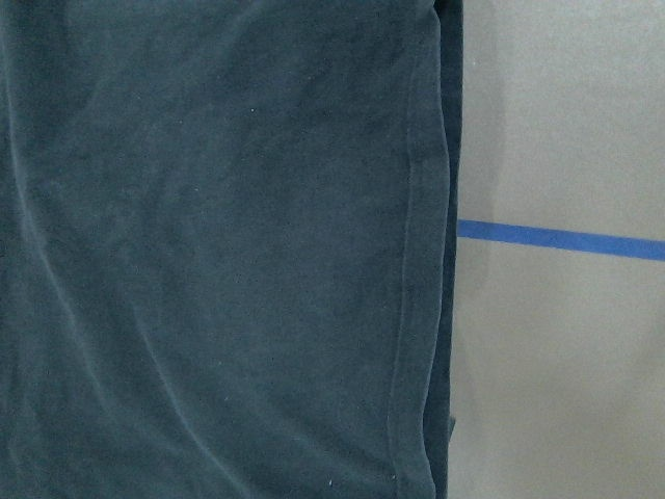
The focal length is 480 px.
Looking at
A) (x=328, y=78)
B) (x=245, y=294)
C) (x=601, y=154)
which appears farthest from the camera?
(x=245, y=294)

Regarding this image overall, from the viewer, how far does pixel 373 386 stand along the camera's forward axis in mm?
276

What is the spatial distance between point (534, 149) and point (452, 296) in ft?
0.293

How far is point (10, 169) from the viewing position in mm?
333

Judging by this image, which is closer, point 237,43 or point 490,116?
point 490,116

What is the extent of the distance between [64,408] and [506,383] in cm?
30.4

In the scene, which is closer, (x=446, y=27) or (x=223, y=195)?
(x=446, y=27)

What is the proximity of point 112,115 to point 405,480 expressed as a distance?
288 mm

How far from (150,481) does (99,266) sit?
152 millimetres

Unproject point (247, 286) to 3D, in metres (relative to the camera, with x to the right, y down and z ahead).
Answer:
(-0.053, 0.024, 0.297)

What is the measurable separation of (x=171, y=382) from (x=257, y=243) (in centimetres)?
11.2

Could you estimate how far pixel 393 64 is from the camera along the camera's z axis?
0.259 m

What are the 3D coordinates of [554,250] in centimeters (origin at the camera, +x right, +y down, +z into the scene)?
(11.6, 0.1, 25.3)

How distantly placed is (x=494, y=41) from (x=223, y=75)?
0.508ft

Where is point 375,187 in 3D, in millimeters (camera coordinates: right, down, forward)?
(23, -34, 267)

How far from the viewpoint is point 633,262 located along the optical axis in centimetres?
24.3

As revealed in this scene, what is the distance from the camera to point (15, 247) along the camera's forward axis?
0.346m

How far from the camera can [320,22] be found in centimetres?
26.7

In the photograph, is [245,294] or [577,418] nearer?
[577,418]

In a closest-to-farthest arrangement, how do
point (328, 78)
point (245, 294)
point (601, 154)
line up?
point (601, 154)
point (328, 78)
point (245, 294)

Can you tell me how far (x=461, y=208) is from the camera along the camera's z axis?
10.39 inches

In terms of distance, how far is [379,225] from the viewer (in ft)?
0.878

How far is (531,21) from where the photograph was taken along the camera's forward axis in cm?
24.8
